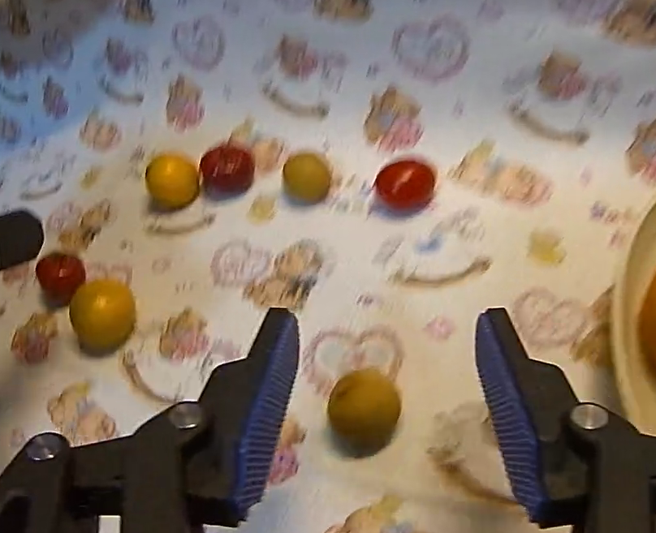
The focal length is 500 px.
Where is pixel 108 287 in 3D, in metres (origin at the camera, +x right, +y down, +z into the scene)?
(-0.092, 0.011, 0.196)

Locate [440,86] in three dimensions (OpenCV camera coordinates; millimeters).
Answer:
(53, -85, 220)

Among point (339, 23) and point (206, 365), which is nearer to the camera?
point (206, 365)

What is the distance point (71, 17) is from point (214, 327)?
0.235 meters

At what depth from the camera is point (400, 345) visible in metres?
0.181

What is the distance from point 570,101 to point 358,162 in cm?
10.8

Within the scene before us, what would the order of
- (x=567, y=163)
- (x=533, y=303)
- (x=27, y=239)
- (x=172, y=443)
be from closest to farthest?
(x=172, y=443), (x=27, y=239), (x=533, y=303), (x=567, y=163)

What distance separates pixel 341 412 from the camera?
0.491ft

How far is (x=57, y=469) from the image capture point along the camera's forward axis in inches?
2.77

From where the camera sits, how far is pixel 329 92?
0.246 meters

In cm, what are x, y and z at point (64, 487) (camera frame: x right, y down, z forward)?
(-4.4, 3.8, 6.8)

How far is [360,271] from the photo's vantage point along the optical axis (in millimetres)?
206

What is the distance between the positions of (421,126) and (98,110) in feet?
0.752

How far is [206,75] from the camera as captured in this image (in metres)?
0.268

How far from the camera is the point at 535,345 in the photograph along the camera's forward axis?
0.168m

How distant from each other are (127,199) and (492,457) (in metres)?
0.227

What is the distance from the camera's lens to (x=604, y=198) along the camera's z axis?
0.200m

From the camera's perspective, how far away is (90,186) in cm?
28.4

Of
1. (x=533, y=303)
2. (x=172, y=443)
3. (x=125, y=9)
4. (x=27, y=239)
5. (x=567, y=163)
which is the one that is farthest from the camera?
(x=125, y=9)

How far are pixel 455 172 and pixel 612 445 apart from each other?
0.588 feet

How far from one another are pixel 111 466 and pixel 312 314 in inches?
4.92

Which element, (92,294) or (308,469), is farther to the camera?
(92,294)

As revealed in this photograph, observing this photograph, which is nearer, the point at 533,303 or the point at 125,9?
the point at 533,303
